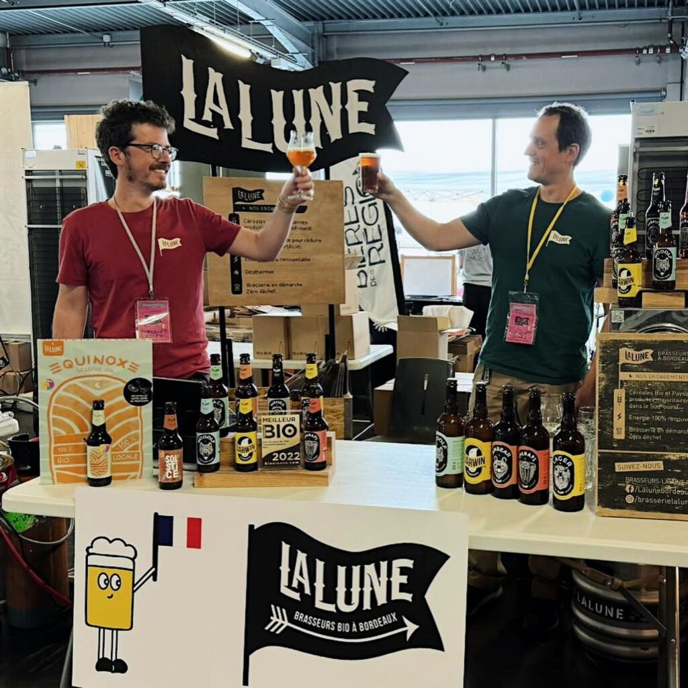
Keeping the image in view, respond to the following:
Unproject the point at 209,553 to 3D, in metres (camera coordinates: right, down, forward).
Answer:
(-0.29, 0.45, 1.67)

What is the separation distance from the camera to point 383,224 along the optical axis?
17.0ft

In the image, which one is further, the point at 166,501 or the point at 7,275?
the point at 7,275

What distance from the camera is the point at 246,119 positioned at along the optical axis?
272cm

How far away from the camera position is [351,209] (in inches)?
207

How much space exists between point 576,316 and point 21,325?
16.7 feet

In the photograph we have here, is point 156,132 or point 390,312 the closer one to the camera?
point 156,132

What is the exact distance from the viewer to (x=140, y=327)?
2.30 metres

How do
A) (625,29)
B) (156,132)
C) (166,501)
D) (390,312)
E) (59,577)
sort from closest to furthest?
(166,501) → (156,132) → (59,577) → (390,312) → (625,29)

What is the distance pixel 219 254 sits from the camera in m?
2.52

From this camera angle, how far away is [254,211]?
292cm

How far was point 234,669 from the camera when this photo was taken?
164 centimetres

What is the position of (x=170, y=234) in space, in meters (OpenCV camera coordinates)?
(-0.53, -0.34, 2.38)

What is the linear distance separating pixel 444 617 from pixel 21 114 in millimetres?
5643

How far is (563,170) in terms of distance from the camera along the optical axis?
264 cm

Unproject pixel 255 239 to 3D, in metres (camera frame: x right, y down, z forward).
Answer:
(-0.29, -0.34, 2.51)

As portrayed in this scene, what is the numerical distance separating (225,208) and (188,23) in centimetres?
530

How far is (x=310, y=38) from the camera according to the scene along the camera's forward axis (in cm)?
856

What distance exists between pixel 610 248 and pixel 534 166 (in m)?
0.44

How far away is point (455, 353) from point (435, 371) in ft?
6.81

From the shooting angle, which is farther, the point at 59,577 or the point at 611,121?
the point at 611,121

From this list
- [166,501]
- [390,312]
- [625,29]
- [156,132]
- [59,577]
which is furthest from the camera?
[625,29]

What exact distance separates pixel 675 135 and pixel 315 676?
3693 mm
